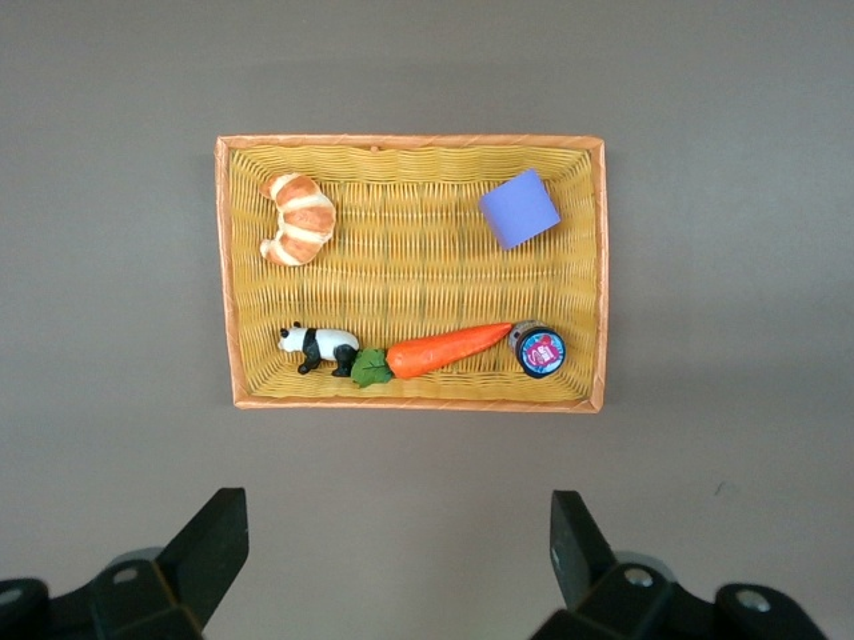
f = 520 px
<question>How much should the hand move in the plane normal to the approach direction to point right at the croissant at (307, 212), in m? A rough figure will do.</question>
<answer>Left by 0.12 m and up by 0.15 m.</answer>
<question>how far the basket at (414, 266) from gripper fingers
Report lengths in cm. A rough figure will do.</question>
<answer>44 cm.</answer>
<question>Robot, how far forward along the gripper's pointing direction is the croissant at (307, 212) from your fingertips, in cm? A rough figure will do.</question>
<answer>39 cm.</answer>
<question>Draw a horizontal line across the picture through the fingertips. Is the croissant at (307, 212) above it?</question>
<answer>Yes.</answer>
